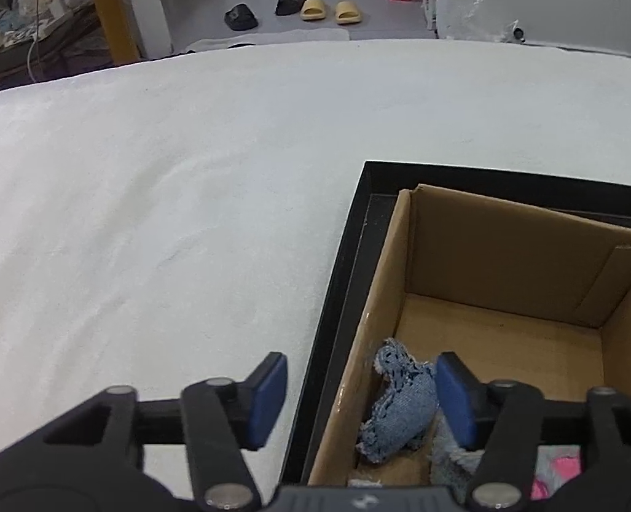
Input: So how far is the surface at (16, 185) from the surface at (539, 372)? Give it in millimeters. Roughly is fine.
Output: 607 millimetres
Input: In this image, which is closer: the surface at (182, 43) or the surface at (397, 364)?
Output: The surface at (397, 364)
Input: What's the range from the camera to the surface at (16, 185)? Give it in millimeters. Roughly is fine.
Output: 499 millimetres
